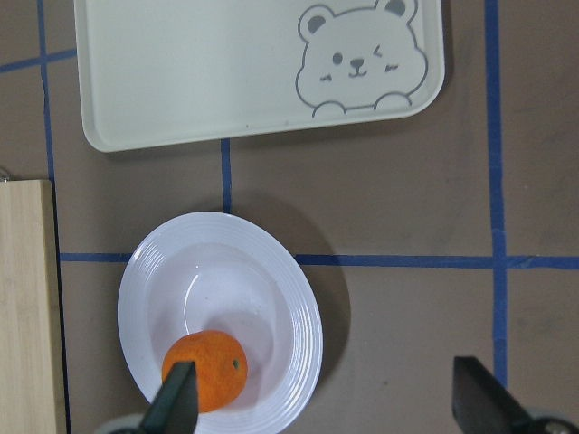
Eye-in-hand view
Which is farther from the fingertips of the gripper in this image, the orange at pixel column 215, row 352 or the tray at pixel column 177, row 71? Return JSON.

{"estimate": "tray"}

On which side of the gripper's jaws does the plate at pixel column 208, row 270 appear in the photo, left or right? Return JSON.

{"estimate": "left"}

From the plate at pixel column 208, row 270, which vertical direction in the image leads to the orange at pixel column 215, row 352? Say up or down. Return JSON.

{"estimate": "down"}

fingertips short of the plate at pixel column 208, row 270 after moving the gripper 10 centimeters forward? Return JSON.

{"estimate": true}

